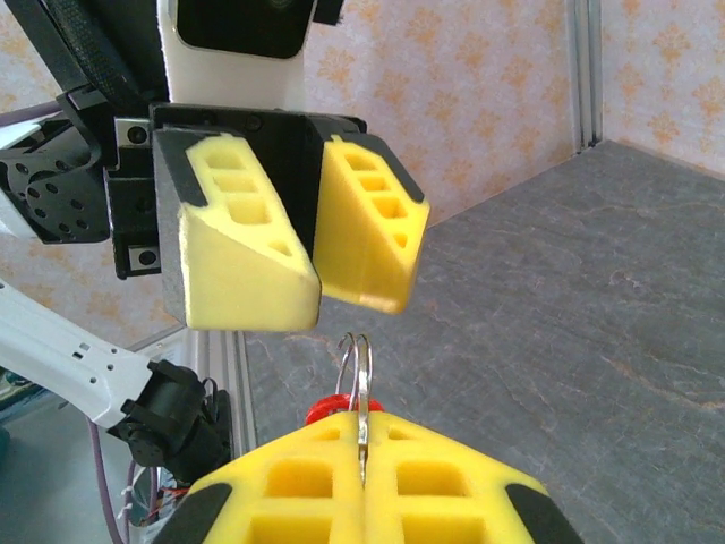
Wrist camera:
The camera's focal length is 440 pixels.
Can you tell how far pixel x=400, y=159 is from the camera? about 75.1 cm
What is the distance between the camera and pixel x=66, y=402? about 71.6 cm
pixel x=307, y=183 further than 40 cm from cam nope
Report the depth value at pixel x=510, y=214. about 70.2 cm
So how far away from us is pixel x=553, y=154 in this picture? about 83.7 cm
Looking at this photo, what's the depth of pixel x=231, y=54? about 14.9 cm
Estimate the distance between the camera and pixel x=443, y=490. about 7.4 cm
